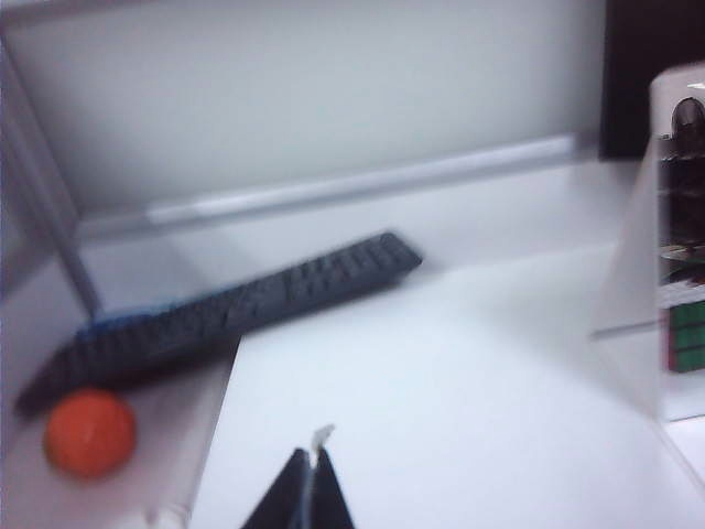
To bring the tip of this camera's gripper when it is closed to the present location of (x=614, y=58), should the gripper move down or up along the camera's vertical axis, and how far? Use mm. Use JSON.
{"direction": "up", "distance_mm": 258}

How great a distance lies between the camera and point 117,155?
0.649 m

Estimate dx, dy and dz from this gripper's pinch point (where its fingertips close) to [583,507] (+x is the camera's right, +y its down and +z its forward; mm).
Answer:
(142, 107, 207)

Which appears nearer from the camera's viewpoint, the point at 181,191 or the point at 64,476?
the point at 64,476

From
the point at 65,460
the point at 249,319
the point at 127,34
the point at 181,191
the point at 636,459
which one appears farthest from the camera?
the point at 181,191

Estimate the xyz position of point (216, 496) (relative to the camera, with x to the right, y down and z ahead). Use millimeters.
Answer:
(-101, 161, 350)

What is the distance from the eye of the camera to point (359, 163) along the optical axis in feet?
2.181

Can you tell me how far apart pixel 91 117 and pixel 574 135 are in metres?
0.608

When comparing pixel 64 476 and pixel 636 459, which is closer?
pixel 636 459

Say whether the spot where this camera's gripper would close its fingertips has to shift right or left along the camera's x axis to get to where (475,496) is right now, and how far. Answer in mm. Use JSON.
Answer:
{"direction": "right", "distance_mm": 81}

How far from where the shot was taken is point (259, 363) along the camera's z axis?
48.3 centimetres

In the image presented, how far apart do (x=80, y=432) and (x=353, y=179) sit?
15.99 inches

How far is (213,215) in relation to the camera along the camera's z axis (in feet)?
2.169

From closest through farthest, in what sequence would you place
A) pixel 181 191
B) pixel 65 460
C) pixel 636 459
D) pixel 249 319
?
pixel 636 459 < pixel 65 460 < pixel 249 319 < pixel 181 191

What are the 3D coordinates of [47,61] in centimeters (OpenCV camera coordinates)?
(-37.4, -24.4, 59.6)

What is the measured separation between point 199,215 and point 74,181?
0.556ft

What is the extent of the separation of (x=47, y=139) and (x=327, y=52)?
368 millimetres

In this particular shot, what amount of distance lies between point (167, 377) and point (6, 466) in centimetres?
16.8

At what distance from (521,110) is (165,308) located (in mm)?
525

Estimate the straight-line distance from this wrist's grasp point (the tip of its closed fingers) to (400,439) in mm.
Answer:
293

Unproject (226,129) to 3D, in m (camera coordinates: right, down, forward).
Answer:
(-0.173, -0.174, 0.639)

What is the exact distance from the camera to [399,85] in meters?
0.624

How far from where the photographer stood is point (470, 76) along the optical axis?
623 mm

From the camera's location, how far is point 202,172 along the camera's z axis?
662 mm

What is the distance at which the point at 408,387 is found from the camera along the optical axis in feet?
1.379

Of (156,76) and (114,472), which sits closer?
(114,472)

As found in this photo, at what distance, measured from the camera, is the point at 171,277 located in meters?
0.697
